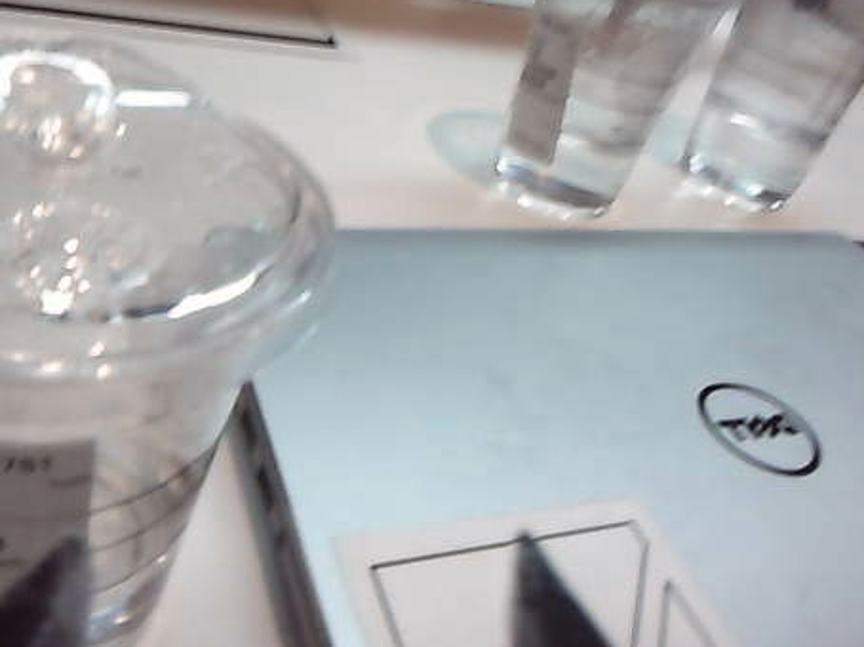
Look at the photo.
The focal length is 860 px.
<question>Approaching the laptop to sweep it over to the tall cup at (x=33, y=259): come at it from the left or right, in camera terms?</question>
<answer>Right.</answer>
<question>To reach the tall cup starting at the laptop, which would be the wrong way to move in the image, right or left?</question>
<answer>Right.</answer>
<question>If the laptop and the tall cup were towed in a line straight toward the camera, would the laptop be in front?</question>
<answer>No.</answer>
